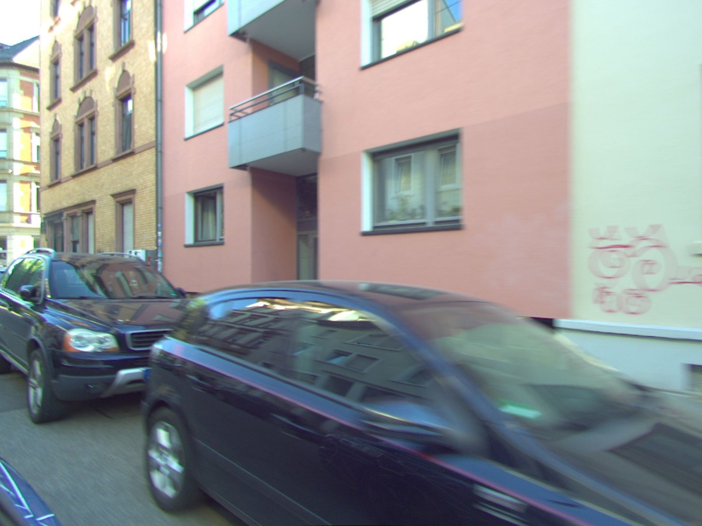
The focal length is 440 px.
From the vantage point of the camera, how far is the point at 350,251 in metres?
7.49

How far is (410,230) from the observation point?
6.65 m

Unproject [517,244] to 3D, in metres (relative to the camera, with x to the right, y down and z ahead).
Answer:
(2.14, -0.23, 5.59)

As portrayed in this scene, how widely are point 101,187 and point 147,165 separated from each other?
11.8 feet

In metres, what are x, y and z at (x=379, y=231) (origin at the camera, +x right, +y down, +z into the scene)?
(0.49, -0.52, 7.36)

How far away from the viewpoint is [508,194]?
18.5ft

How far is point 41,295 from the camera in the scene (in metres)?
4.95

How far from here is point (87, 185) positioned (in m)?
16.4

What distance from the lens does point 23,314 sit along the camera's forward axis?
4.89m

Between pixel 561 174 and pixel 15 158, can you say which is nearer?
pixel 561 174

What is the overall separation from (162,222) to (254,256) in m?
4.26

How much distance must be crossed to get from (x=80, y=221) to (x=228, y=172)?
1021cm

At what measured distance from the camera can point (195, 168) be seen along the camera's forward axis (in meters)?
11.1

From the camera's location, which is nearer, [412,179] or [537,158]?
[537,158]

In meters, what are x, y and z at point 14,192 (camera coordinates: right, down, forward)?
(-23.18, -4.76, 30.46)

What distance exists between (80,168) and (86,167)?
113 cm

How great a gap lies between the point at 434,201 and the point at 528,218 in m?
1.56

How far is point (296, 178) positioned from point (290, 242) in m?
1.49

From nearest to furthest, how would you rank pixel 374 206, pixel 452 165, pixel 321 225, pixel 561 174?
pixel 561 174 < pixel 452 165 < pixel 374 206 < pixel 321 225

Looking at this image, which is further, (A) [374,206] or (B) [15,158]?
(B) [15,158]

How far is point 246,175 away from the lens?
9556mm

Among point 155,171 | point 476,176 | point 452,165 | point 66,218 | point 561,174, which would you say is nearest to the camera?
point 561,174

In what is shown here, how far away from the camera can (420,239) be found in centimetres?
655
